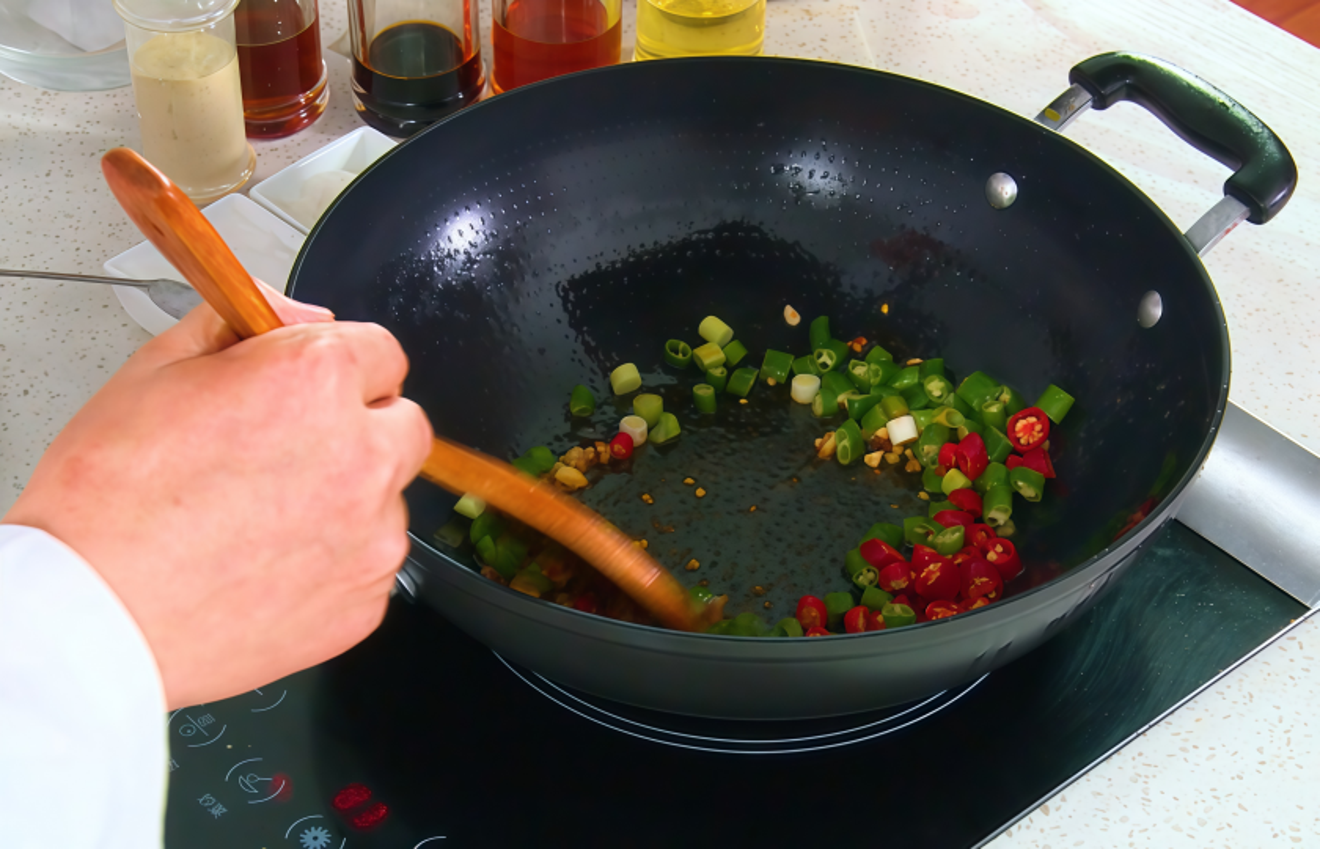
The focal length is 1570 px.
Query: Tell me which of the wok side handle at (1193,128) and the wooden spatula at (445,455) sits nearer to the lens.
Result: The wooden spatula.
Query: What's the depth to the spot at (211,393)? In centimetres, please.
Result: Approx. 36.2 cm.
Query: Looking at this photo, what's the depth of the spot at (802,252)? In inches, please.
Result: Approx. 26.0 in.
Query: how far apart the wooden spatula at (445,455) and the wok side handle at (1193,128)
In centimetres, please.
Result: Approx. 31.9 cm.
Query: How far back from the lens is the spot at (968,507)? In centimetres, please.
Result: Approx. 58.5 cm.
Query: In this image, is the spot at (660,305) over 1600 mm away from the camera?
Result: No.
